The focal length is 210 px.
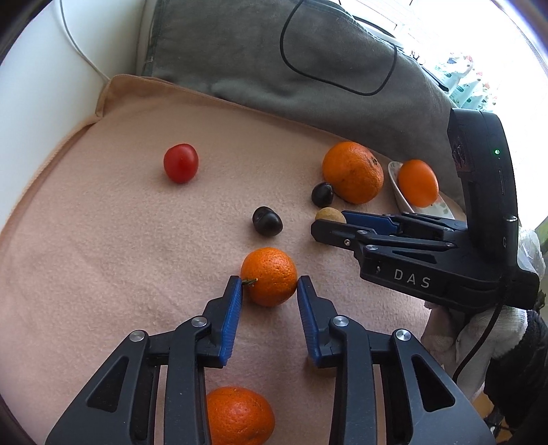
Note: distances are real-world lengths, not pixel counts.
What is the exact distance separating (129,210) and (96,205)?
0.033 metres

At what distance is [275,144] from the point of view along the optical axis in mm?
239

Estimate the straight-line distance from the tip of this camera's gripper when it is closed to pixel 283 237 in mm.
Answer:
47

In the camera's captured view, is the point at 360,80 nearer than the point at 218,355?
No

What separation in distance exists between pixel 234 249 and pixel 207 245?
0.019 m

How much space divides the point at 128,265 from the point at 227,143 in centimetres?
16.0

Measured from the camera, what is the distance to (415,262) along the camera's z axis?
81 millimetres

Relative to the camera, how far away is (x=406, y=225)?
15.2cm

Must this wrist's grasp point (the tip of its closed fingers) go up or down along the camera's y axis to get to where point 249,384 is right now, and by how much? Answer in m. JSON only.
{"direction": "down", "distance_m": 0.054}

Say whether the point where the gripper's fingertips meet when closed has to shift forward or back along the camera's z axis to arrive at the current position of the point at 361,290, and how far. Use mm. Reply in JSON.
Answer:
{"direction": "forward", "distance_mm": 29}

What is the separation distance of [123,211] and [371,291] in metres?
0.212

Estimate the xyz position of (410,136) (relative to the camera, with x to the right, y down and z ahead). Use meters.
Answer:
(0.229, -0.150, 0.266)

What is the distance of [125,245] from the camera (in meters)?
0.117

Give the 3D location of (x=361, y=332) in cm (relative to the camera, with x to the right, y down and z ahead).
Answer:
(3.4, 3.9, 6.6)

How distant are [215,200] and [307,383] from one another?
150 mm

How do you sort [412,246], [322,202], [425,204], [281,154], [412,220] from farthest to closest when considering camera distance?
[425,204]
[281,154]
[322,202]
[412,220]
[412,246]

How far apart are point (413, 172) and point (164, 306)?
325 millimetres

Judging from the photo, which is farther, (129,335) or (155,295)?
(155,295)

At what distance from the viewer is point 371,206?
235mm

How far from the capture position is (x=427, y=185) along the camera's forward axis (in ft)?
0.775

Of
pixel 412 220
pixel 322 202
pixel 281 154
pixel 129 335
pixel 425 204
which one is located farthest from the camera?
pixel 425 204

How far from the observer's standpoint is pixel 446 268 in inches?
2.76

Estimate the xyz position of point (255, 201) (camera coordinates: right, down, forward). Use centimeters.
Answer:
(-1.3, -2.3, 17.9)

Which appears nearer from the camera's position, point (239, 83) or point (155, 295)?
point (155, 295)

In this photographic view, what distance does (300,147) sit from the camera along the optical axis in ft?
0.832

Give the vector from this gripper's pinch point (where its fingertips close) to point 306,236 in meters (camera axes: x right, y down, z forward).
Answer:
(0.030, -0.028, 0.045)

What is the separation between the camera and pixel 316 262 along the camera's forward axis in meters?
0.163
